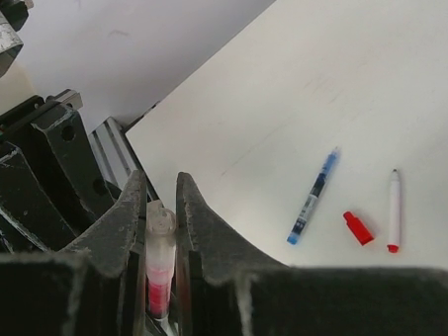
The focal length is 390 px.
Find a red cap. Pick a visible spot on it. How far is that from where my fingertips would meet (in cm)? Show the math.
Where the fingertips would meet: pixel (164, 178), depth ≈ 14.9 cm
Red cap: pixel (358, 228), depth ≈ 37.6 cm
Forward = object depth - fingertip depth = 37.6 - 14.9 = 22.7 cm
Right of the fingertips ≈ 18.7 cm
Down from the fingertips ≈ 7.6 cm
Total distance = √(forward² + right² + down²) = √(22.7² + 18.7² + 7.6²) = 30.4 cm
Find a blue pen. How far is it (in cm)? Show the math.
Pixel: (320, 181)
Edges: (291, 242), (337, 149)
Span in pixels = √((337 - 291)² + (242 - 149)²) = 104 px
Actual span ≈ 12.1 cm
Depth = focal length × actual span / span in pixels = 390 × 12.1 / 104 = 45.4 cm
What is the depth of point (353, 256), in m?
0.373
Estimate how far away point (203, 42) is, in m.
0.738
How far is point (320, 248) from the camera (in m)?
0.395
